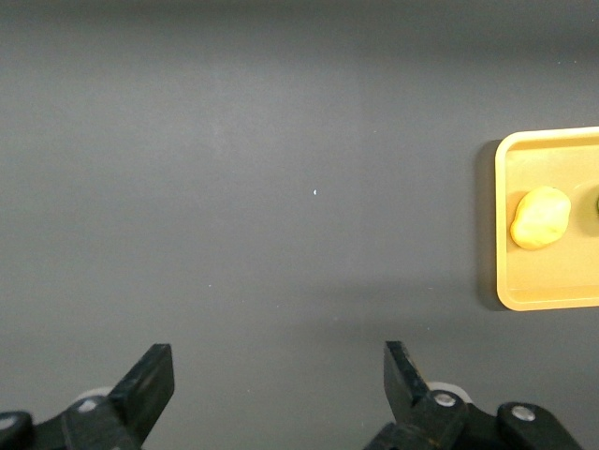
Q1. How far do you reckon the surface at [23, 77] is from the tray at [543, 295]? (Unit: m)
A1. Approx. 0.846 metres.

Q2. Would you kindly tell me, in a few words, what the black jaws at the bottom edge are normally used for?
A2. Gripping and picking up objects

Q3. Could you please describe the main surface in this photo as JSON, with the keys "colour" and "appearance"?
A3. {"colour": "grey", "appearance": "plain and flat, with a few tiny light specks"}

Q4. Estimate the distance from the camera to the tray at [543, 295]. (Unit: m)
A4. Approx. 0.546 metres.

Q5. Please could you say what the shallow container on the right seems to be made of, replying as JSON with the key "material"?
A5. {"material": "plastic"}

